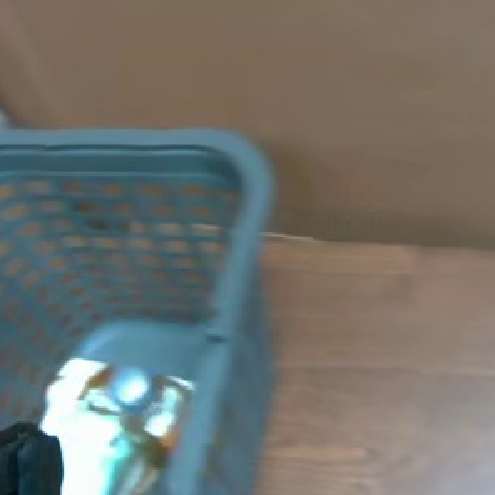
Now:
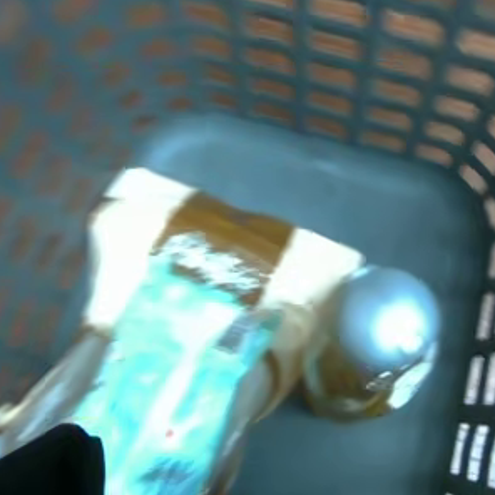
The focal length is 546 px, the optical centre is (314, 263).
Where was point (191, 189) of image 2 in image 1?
[102, 365]
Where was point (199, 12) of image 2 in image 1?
[93, 271]
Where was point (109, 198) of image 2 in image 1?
[58, 376]
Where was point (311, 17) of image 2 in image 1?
[141, 265]
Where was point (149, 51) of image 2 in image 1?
[73, 293]
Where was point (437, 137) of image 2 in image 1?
hidden
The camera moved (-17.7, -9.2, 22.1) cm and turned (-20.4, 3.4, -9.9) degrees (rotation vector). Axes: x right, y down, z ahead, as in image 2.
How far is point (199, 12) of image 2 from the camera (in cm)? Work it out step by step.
Match in image 1: (93, 271)
Lens distortion: small
Corrected for the turn = (93, 271) rotated by (20.4, -3.4, 9.9) degrees = (56, 20)
Disparity in x = 56 - 199 = -143 px
Pixels from centre = 56 - 314 = -258 px
Depth = (focal length * move right - pixels from centre * move ahead) / disparity = (546 * (-17.7) - (-258) * 22.1) / (-143) = (-9664.2 - (-5701.8)) / (-143) = -3962.4 / (-143) = 27.7 cm
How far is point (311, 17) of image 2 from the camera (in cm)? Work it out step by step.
Match in image 1: (141, 265)
Lens distortion: small
Corrected for the turn = (141, 265) rotated by (20.4, -3.4, 9.9) degrees = (110, 24)
Disparity in x = 110 - 311 = -201 px
Pixels from centre = 110 - 314 = -204 px
Depth = (focal length * move right - pixels from centre * move ahead) / disparity = (546 * (-17.7) - (-204) * 22.1) / (-201) = (-9664.2 - (-4508.4)) / (-201) = -5155.8 / (-201) = 25.7 cm
